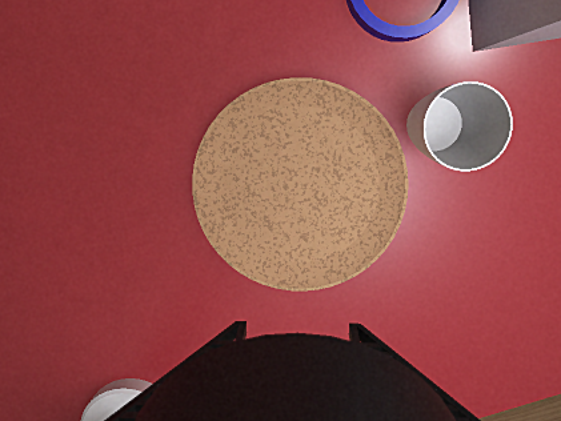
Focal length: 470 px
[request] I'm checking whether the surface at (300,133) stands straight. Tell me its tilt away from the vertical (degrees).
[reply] roughly 90°
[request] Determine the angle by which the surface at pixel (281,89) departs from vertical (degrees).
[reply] roughly 59°
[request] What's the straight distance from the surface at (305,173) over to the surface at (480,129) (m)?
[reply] roughly 0.15 m
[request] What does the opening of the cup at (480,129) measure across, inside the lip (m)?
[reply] roughly 0.06 m
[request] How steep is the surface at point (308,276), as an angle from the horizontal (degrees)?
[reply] roughly 28°
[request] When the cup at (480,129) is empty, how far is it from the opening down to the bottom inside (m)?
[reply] roughly 0.08 m
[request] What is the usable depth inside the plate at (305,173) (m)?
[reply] roughly 0.01 m
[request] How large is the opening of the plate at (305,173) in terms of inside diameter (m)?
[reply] roughly 0.18 m
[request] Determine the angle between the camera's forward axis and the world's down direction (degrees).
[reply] roughly 12°
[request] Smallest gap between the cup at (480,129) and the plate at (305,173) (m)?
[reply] roughly 0.01 m
